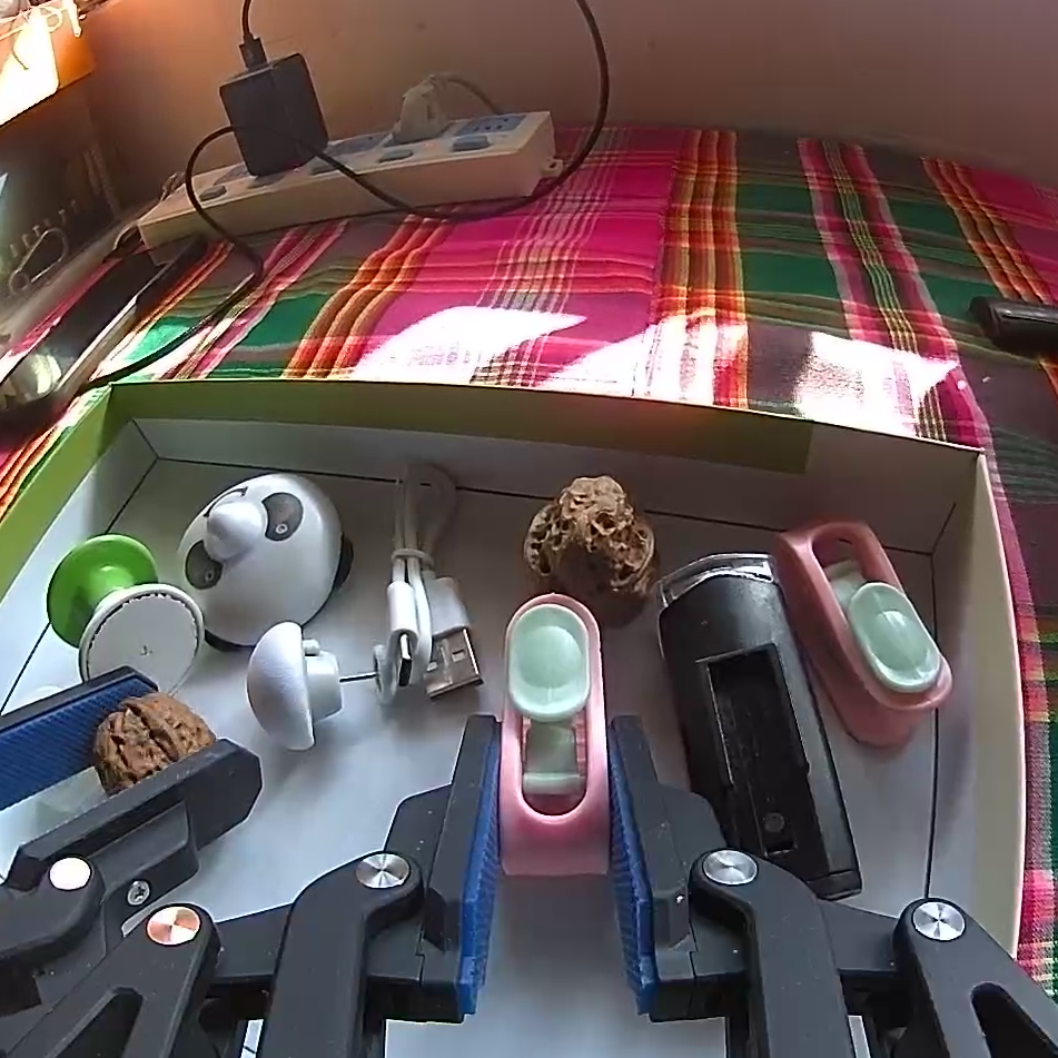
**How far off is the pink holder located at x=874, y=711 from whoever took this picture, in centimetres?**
11.2

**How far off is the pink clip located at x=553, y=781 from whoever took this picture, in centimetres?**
10.7

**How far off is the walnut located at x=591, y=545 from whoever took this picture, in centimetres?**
12.6

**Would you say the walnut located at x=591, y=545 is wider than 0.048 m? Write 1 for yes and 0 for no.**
0

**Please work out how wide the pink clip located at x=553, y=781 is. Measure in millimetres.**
17

